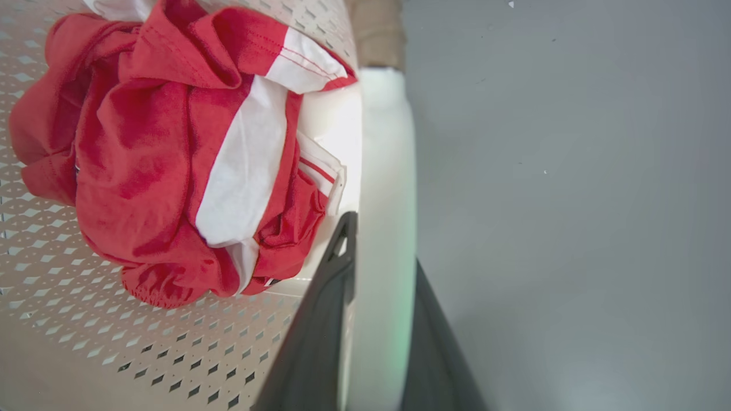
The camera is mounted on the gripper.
**Question:** Give me the range from the camera to the spot at (183, 45). Give it in centimetres.
**Answer:** Approx. 16.5 cm.

**Question:** What depth does the camera see the spot at (263, 344) at (centimetres)?
**Answer:** Approx. 22.6 cm.

**Question:** Give the depth of the spot at (229, 395) relative to the camera. Give it in centimetres.
**Answer:** Approx. 19.7 cm.

**Question:** Check whether the distance from the camera to the spot at (334, 153) is below 39 cm. (Y/N)
**Answer:** Y.

**Question:** Can you measure the spot at (334, 153) to the spot at (263, 344) (centimetres)?
**Answer:** Approx. 16.6 cm.

**Question:** From this vantage point, how far off is the spot at (247, 278) (centimetres)?
**Answer:** Approx. 24.8 cm.

